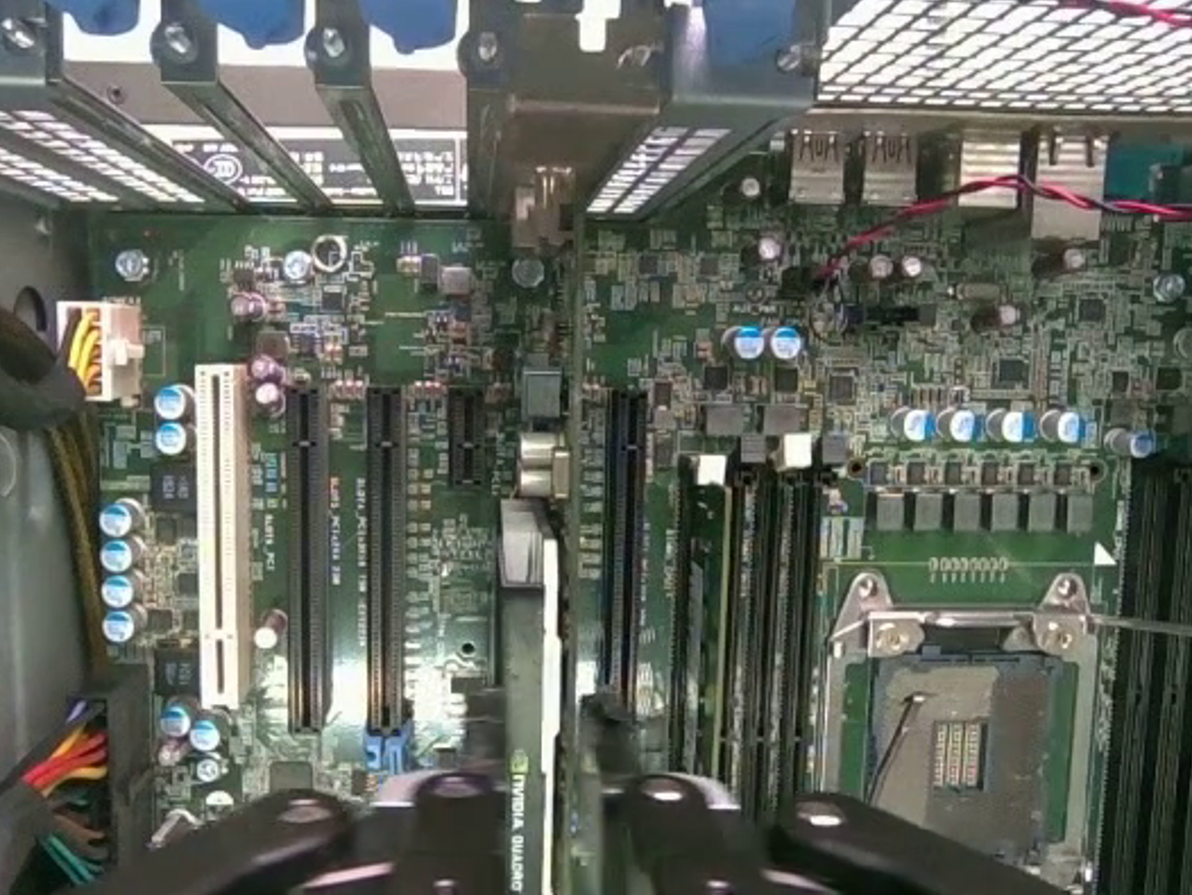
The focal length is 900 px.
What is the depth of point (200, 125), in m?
0.147
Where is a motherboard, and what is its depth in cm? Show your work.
Location: (728, 474)
Endpoints: (107, 602), (1124, 555)
Apparent size = √((1124 − 107)² + (602 − 555)²) = 1018 px
Physical size ≈ 27.1 cm
Distance from the camera = focal length × physical size / apparent size = 900 × 27.1 / 1018 = 24.0 cm
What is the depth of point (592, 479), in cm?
23.2
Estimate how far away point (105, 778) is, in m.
0.214
